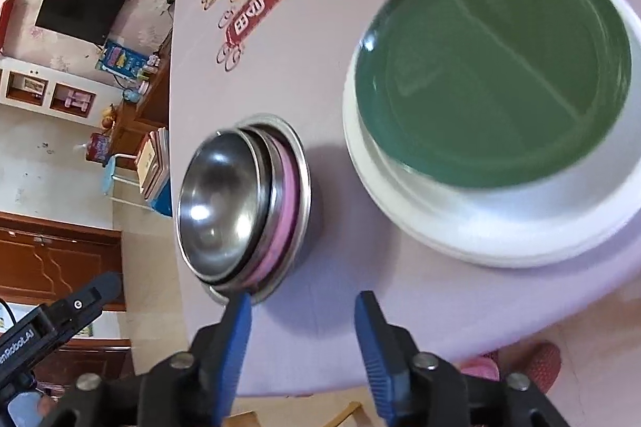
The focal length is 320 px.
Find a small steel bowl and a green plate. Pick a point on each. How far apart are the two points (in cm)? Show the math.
Small steel bowl: pixel (226, 186), depth ~ 22.6 cm
Green plate: pixel (495, 67), depth ~ 13.7 cm
Gap in the image plane ~ 16.8 cm
Depth gap = 22.6 - 13.7 = 8.9 cm
Distance = sqrt(gap in the image plane**2 + depth gap**2) = sqrt(16.8**2 + 8.9**2) = 19.0 cm
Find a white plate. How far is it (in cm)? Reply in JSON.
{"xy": [551, 219], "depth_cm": 13.3}
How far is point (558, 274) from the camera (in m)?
0.128
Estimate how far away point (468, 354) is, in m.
0.155
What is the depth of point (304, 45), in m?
0.301
